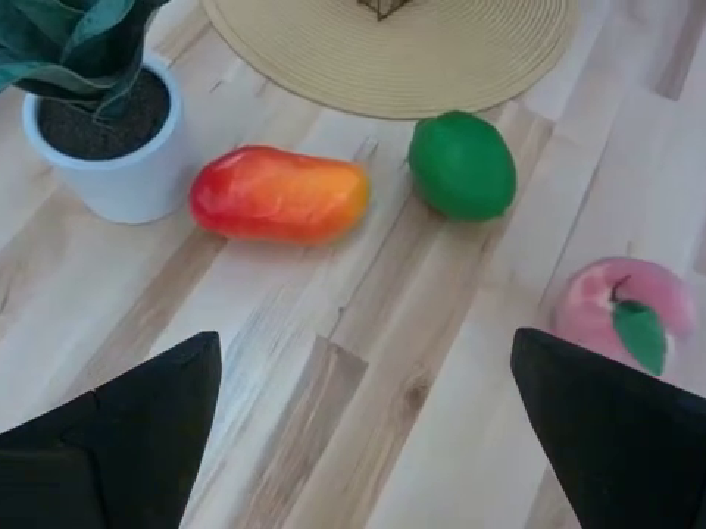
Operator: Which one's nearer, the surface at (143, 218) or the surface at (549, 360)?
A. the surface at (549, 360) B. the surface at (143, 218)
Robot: A.
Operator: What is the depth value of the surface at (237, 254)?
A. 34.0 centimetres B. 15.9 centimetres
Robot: A.
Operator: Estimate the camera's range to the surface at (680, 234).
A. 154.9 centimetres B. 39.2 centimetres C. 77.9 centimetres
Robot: B.
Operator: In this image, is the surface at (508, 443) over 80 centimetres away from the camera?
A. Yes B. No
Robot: B.
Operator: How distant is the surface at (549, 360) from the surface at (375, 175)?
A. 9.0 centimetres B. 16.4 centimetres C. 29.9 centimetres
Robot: C.
